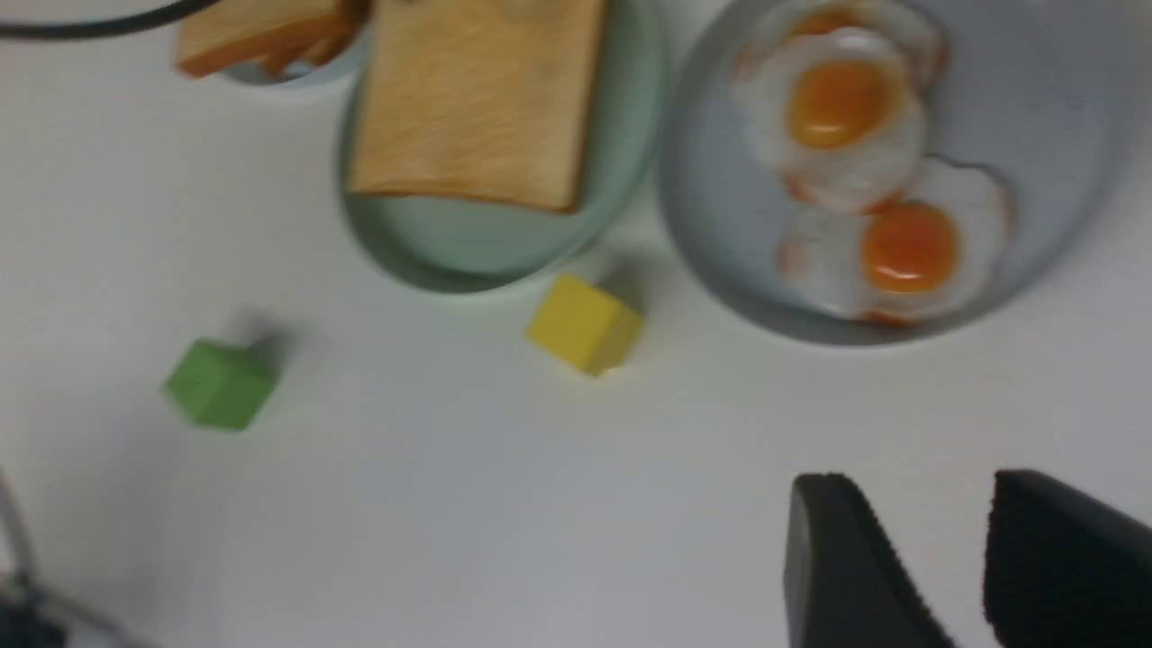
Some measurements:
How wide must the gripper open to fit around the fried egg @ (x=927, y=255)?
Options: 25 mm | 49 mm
49 mm
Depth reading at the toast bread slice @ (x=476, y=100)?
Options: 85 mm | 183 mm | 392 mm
392 mm
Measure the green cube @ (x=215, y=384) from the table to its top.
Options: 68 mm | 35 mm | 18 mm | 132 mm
35 mm
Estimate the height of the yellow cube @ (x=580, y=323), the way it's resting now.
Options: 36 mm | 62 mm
36 mm
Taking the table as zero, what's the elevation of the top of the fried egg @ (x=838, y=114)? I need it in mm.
21 mm
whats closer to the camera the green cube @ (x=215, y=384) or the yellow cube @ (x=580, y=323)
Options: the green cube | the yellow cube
the yellow cube
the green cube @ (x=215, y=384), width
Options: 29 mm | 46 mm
46 mm
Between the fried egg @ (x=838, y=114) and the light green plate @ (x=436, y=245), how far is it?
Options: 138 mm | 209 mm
209 mm
